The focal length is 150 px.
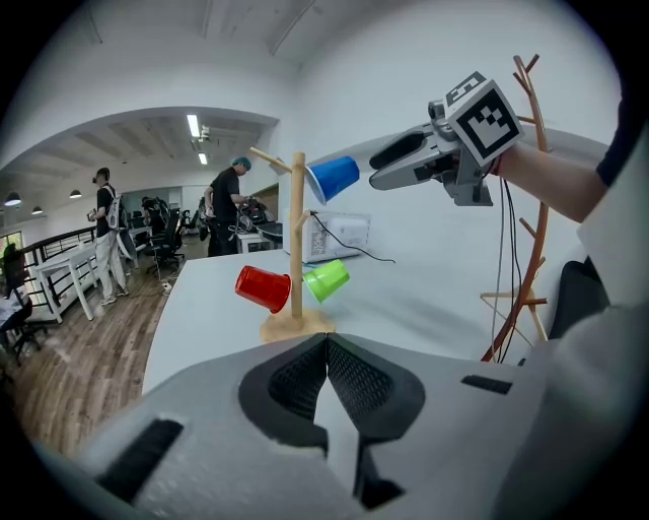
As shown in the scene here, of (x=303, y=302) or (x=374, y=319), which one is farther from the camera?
(x=303, y=302)

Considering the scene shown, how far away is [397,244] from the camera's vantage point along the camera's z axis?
36.44 inches

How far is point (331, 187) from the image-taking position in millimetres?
221

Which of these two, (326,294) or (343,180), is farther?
(326,294)

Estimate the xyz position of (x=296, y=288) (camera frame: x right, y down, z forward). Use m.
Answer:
(-0.048, 0.056, 0.269)

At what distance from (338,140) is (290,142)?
2.753 feet

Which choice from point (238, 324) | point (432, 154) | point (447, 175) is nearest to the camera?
point (432, 154)

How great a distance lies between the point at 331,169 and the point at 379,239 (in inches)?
35.31

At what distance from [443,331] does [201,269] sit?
88.8 cm

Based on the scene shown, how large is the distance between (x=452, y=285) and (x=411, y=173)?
25.20 inches

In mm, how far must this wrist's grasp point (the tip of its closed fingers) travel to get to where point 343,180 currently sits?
210

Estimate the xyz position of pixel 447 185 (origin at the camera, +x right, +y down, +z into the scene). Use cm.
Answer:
(18.1, -10.5, 17.5)

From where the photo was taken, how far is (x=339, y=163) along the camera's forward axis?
21.9 cm

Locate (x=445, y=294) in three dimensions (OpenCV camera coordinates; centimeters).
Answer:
(46.1, 13.8, 48.1)

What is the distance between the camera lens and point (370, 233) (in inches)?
42.69

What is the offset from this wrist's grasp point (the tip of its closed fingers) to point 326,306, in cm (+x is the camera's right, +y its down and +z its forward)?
(-0.1, 8.1, 30.1)

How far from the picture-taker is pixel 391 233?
94.8 cm

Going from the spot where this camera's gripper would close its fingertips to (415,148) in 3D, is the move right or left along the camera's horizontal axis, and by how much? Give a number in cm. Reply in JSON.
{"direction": "right", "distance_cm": 13.1}

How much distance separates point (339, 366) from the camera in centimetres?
8.4

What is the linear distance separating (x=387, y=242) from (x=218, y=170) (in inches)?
238.55

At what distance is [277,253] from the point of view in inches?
34.42

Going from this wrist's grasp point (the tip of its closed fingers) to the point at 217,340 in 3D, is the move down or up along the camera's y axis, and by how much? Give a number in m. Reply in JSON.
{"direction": "down", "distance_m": 0.117}

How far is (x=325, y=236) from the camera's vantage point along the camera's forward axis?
0.703m

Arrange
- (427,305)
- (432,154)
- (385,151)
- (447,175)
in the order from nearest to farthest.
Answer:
(432,154)
(447,175)
(385,151)
(427,305)

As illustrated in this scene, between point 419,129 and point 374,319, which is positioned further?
point 374,319

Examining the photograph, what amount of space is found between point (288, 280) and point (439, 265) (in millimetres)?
838

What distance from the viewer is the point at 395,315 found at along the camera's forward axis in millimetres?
374
